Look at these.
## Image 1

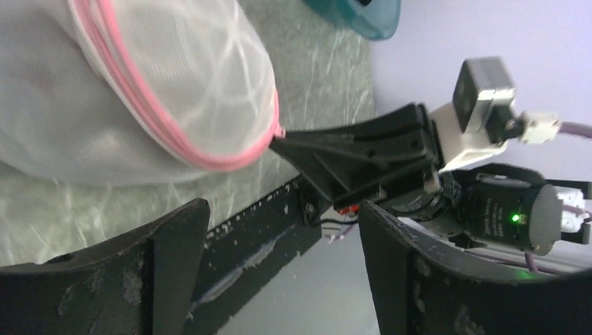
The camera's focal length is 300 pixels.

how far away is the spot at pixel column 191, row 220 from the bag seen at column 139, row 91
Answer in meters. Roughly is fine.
0.07 metres.
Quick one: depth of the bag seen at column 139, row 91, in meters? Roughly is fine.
0.15 metres.
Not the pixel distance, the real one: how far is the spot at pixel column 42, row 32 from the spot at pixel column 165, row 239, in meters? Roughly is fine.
0.13 metres.
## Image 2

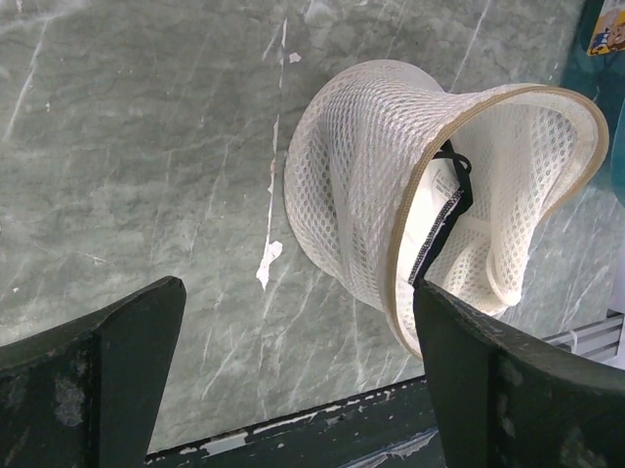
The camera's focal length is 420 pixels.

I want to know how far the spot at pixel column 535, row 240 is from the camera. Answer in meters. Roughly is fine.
0.48 metres.
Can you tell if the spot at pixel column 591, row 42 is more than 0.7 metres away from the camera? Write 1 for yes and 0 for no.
0
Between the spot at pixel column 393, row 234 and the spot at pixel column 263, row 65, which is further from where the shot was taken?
The spot at pixel column 263, row 65.
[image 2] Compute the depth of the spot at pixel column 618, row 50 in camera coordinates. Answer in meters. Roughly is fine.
0.39 metres.
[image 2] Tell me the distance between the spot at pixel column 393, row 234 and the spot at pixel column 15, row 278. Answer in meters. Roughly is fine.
0.18 metres.
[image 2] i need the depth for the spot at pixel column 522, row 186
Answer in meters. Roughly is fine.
0.24 metres.
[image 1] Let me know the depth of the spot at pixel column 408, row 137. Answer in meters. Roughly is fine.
0.23 metres.
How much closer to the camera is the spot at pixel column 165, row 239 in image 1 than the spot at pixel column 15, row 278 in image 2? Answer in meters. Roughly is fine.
0.11 metres.
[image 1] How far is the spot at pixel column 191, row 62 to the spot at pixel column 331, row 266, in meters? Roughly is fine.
0.49 metres.
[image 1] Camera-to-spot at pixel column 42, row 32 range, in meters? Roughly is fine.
0.14 metres.
